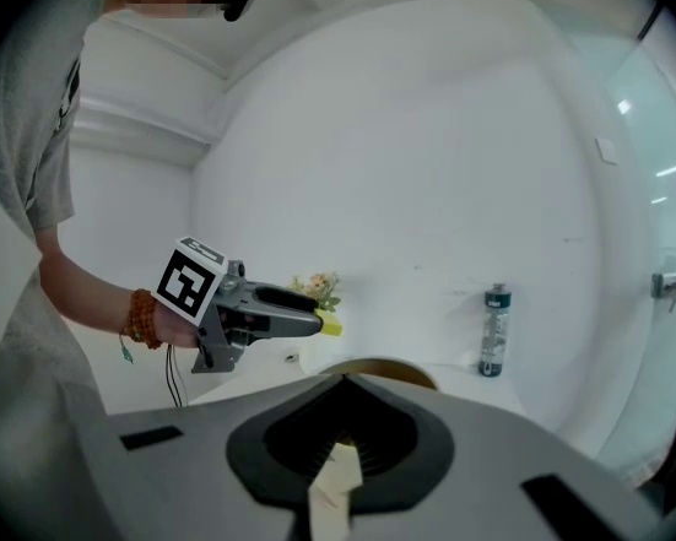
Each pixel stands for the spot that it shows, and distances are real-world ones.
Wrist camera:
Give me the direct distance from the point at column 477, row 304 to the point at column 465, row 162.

Approximately 16.6 inches

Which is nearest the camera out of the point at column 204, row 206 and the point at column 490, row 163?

The point at column 490, row 163

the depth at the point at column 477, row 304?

Approximately 17.5 inches

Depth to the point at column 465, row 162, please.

Approximately 17.3 inches

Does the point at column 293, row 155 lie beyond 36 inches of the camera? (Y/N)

N

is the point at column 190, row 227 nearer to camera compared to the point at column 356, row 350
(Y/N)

N

